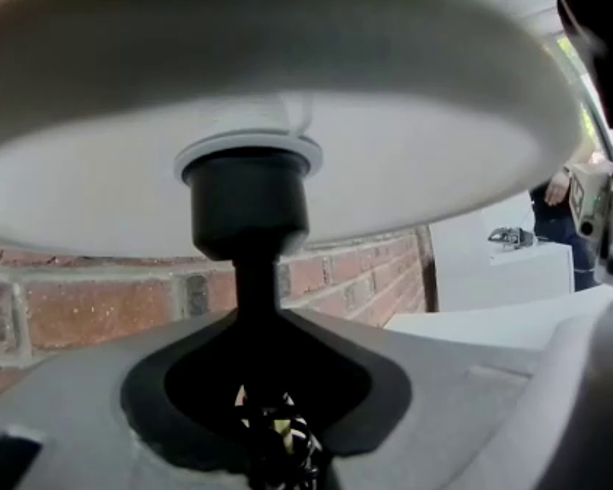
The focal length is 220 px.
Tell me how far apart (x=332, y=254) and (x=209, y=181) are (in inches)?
12.25

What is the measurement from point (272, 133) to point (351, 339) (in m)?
0.081

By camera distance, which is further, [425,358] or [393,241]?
[393,241]

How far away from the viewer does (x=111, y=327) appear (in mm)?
119

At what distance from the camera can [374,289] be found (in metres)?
0.509

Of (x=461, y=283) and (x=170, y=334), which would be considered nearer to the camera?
(x=170, y=334)

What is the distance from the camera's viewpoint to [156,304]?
0.149 meters

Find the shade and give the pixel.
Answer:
(232, 83)

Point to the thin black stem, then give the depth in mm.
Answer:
[256,279], 94 mm

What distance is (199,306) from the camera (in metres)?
0.180

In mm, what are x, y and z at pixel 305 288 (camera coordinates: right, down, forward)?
(0, 59, 305)

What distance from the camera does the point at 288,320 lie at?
0.304 ft

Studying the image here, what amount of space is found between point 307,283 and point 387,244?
40.3cm

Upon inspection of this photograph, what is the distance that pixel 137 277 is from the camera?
139 millimetres

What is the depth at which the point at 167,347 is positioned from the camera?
0.064 m

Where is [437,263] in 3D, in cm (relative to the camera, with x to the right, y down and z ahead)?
(60.1, 9.7, 99.1)

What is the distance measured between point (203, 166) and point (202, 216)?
0.020m

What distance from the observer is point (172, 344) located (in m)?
0.066
